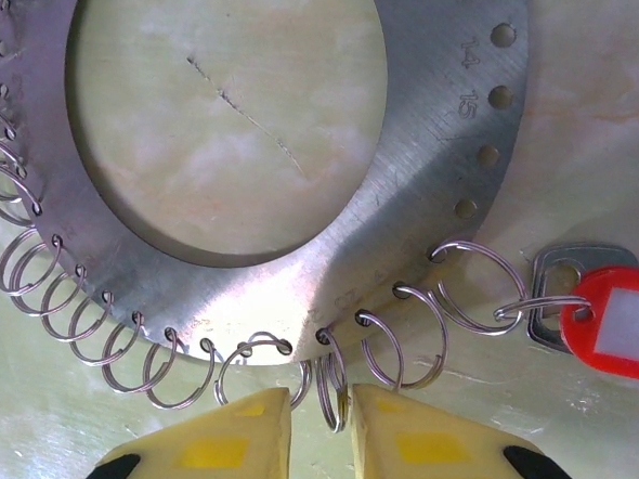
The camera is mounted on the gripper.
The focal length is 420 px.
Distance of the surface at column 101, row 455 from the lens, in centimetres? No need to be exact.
14 centimetres.
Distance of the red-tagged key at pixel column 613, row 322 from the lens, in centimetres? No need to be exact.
9 centimetres.
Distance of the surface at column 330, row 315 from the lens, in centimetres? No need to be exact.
11 centimetres.
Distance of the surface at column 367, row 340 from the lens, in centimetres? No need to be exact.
11 centimetres.
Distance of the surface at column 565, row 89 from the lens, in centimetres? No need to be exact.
8 centimetres.
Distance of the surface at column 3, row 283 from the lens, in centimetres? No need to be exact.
14 centimetres.
